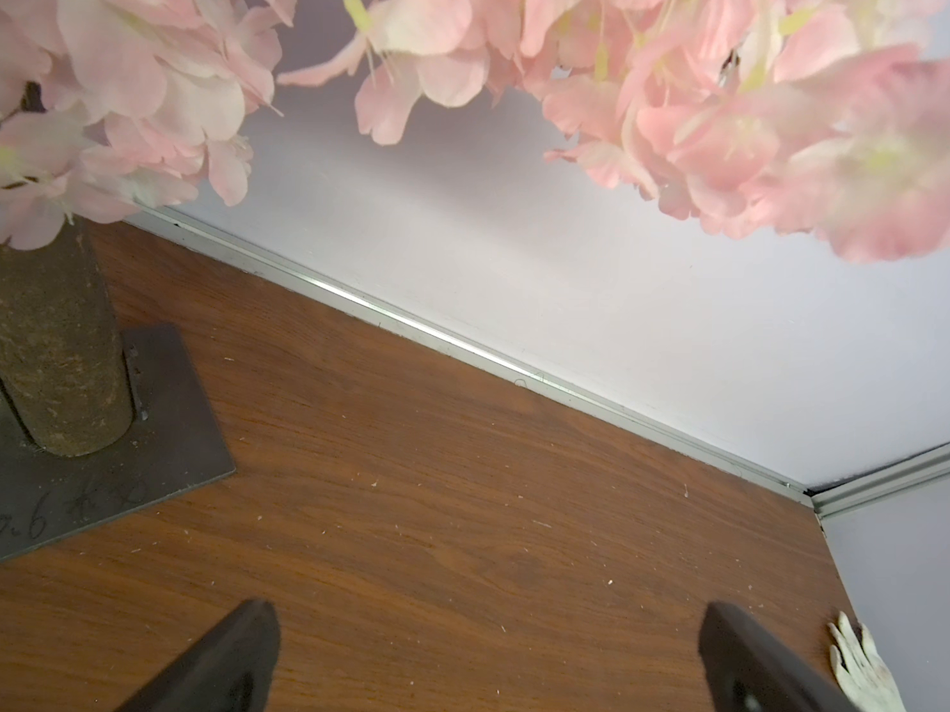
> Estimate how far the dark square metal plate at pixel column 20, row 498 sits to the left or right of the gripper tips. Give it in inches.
left: 11
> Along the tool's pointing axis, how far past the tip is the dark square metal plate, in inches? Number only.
5
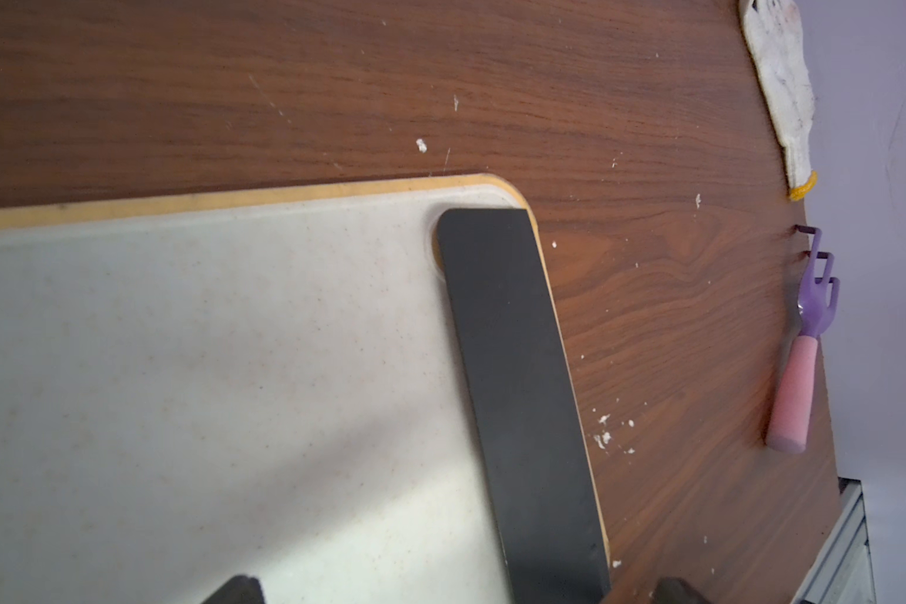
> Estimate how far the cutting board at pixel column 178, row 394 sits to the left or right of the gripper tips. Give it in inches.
left: 3
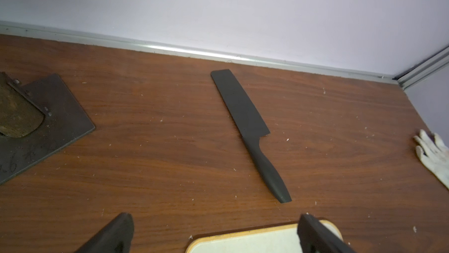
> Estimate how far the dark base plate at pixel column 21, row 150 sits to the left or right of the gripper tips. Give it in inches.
left: 11
